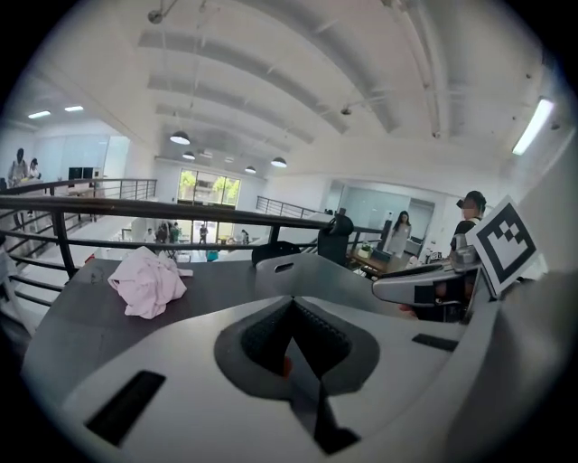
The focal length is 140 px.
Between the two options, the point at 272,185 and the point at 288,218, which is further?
the point at 272,185

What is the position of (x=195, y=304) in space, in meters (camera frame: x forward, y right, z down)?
(0.365, -0.318, 0.251)

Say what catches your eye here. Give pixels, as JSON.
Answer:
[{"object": "metal railing", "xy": [135, 209]}, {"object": "pink garment", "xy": [147, 282]}]

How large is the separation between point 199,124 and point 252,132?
1.985 meters

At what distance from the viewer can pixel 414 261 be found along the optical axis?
3386mm

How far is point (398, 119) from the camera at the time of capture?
2140mm

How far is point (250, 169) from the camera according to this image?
19.792 feet

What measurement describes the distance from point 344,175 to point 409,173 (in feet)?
5.910

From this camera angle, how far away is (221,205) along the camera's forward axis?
6429 millimetres

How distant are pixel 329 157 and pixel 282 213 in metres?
3.036

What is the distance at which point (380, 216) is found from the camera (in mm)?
4438

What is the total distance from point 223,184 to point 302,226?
253.90 inches

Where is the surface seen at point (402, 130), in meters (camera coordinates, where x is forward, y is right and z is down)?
(2.382, 2.775, -2.457)

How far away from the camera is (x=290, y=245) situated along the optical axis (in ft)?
2.814

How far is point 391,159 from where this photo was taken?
2.812m

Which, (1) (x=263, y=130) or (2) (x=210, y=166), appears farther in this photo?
(2) (x=210, y=166)

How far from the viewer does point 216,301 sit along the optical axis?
0.411 metres

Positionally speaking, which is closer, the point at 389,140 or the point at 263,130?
the point at 389,140
